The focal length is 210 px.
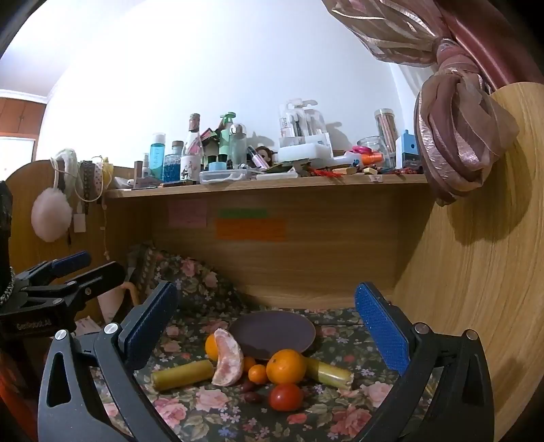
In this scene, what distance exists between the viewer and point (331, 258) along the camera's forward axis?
54.0 cm

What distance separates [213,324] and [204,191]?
0.33m

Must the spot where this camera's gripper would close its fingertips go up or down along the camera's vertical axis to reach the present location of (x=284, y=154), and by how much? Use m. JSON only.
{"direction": "up", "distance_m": 0.165}

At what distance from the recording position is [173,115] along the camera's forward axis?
0.62 meters

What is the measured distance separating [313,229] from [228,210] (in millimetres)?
243

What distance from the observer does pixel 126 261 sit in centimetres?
53.2

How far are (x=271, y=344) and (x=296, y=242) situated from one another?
27.2cm

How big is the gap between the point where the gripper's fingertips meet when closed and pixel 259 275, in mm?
475

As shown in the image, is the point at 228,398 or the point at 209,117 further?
the point at 209,117

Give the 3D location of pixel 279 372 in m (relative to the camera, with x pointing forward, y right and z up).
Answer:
(0.257, 0.018, -0.220)

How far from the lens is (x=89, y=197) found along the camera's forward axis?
0.38 m

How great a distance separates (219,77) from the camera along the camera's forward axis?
0.57m

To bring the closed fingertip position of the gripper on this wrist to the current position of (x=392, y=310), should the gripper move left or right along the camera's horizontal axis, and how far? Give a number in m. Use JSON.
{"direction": "right", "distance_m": 0.054}

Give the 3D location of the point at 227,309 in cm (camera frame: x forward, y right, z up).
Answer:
(54.2, -10.8, -23.5)

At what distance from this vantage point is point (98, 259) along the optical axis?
0.42 m

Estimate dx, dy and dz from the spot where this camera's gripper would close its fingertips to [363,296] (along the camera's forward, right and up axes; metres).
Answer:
(-0.031, 0.050, -0.001)

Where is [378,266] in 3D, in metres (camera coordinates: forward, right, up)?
(0.508, 0.305, -0.114)

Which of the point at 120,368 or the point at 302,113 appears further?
the point at 302,113

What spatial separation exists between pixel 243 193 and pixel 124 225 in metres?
0.38

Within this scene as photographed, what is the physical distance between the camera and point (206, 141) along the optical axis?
1.730 ft

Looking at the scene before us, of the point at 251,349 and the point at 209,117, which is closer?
the point at 251,349

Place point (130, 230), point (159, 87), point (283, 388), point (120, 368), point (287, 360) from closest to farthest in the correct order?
point (120, 368) → point (283, 388) → point (287, 360) → point (130, 230) → point (159, 87)

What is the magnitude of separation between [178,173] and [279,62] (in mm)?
473

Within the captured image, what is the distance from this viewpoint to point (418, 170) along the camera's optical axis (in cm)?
28.0

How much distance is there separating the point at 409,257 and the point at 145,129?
0.95 meters

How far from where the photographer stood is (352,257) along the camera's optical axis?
20.67 inches

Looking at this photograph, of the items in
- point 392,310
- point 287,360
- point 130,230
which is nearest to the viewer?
point 392,310
